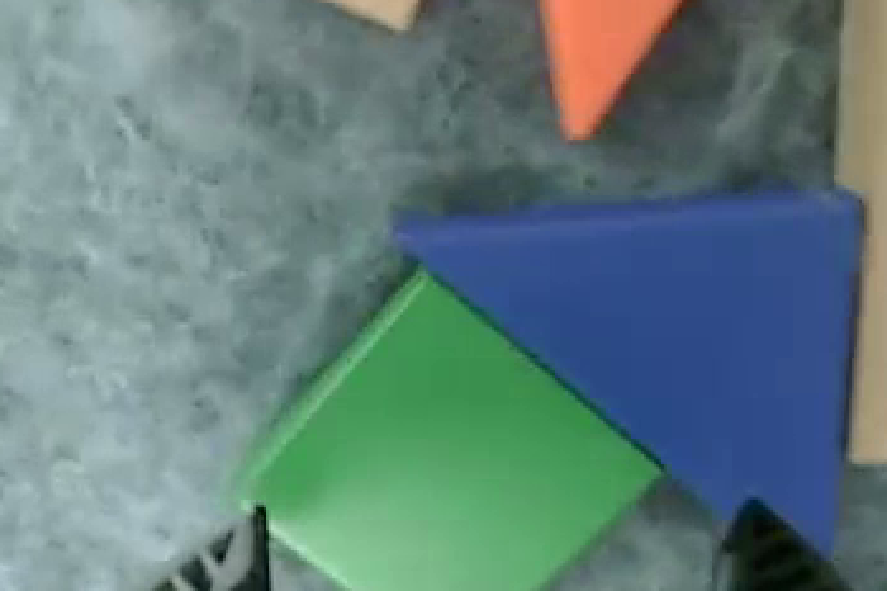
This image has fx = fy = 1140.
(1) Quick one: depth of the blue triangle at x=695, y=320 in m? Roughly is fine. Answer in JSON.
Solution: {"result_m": 0.12}
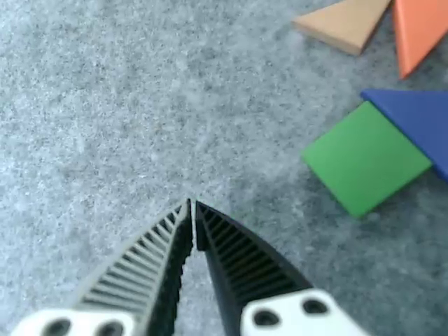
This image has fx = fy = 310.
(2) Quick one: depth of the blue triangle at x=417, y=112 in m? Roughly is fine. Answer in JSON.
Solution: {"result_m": 0.13}
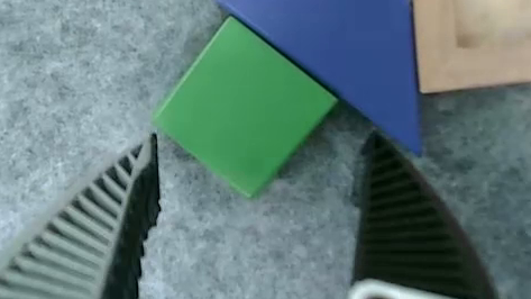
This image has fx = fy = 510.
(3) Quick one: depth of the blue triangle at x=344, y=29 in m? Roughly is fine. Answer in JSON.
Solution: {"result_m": 0.13}
